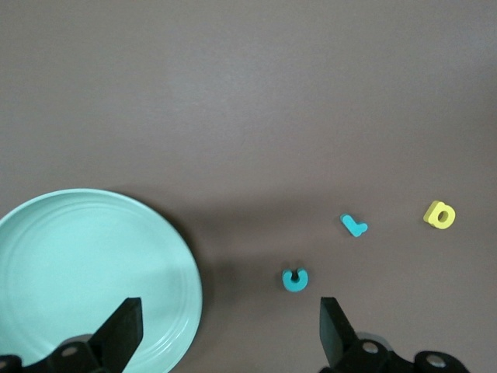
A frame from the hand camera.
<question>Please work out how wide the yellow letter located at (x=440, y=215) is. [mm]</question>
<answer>28 mm</answer>
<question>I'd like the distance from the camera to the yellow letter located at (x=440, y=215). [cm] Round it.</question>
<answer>30 cm</answer>
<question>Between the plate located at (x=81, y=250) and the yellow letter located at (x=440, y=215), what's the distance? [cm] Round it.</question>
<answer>35 cm</answer>
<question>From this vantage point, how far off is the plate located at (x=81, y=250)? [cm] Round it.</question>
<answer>28 cm</answer>
